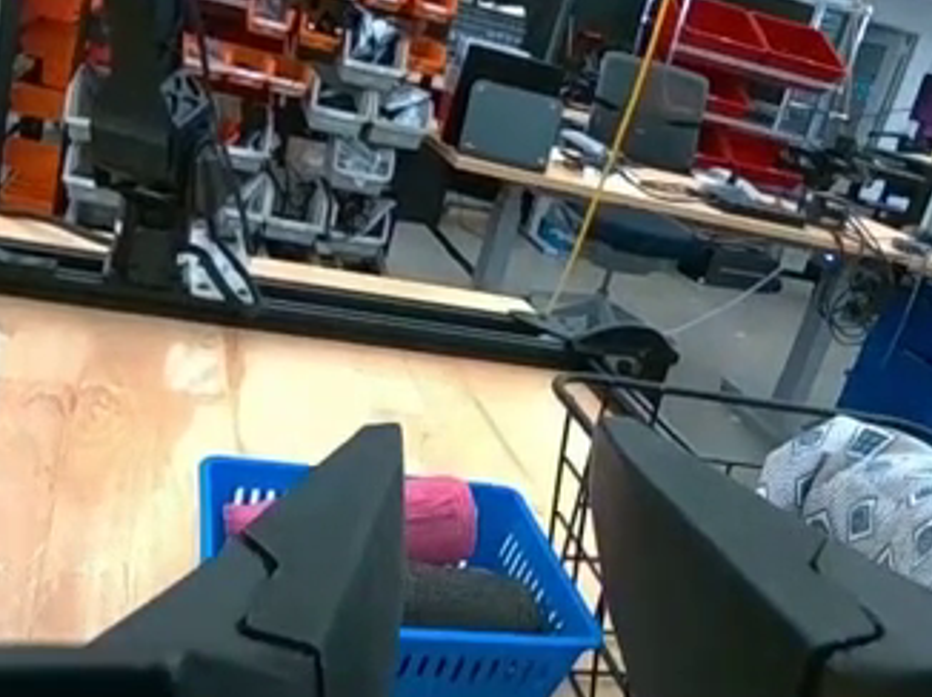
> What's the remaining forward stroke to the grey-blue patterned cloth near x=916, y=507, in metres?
~0.22 metres
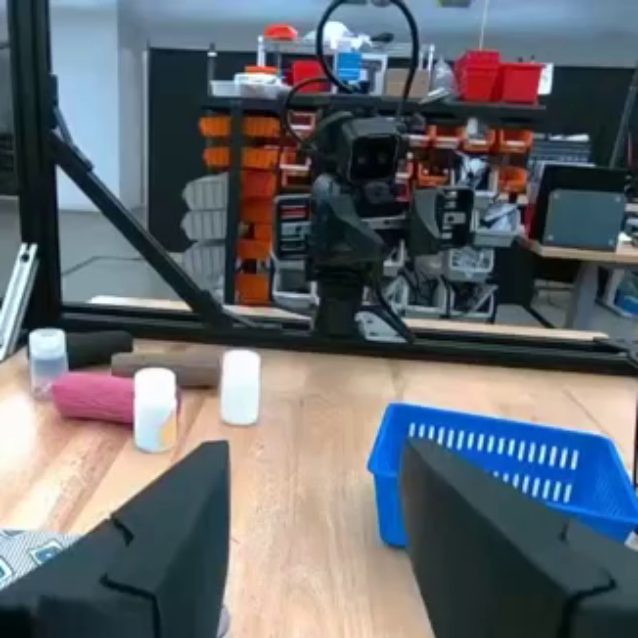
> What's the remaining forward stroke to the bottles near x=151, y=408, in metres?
~0.35 metres
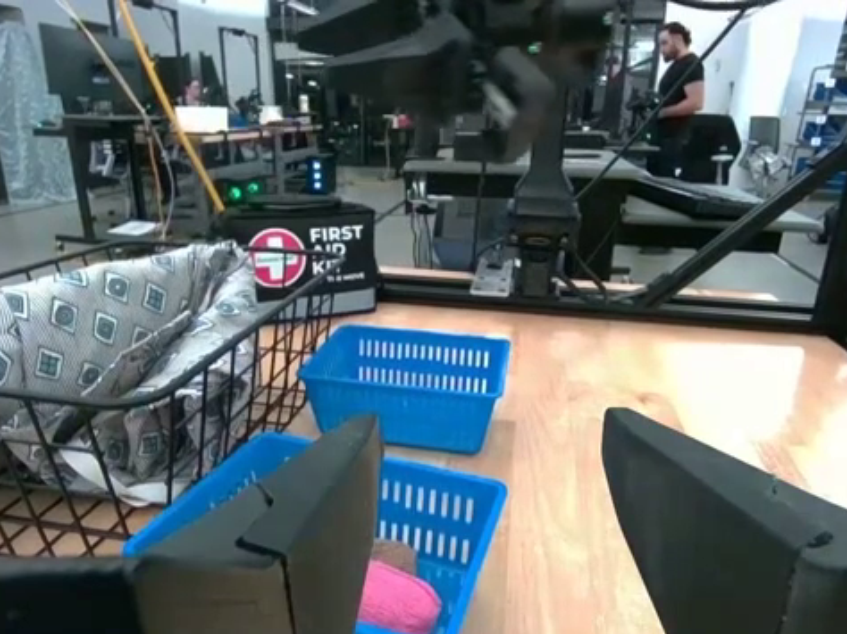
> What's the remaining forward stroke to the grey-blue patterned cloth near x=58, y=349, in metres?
~0.22 metres
